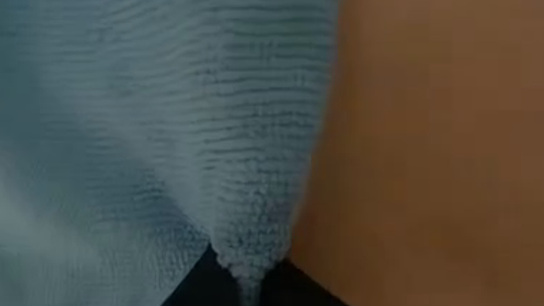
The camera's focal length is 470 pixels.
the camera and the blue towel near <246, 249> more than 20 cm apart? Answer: no
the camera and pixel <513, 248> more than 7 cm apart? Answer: yes
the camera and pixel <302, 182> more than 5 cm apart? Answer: yes
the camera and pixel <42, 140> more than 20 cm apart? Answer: no
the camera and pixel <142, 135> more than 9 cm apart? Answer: yes
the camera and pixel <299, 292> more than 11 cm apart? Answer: no
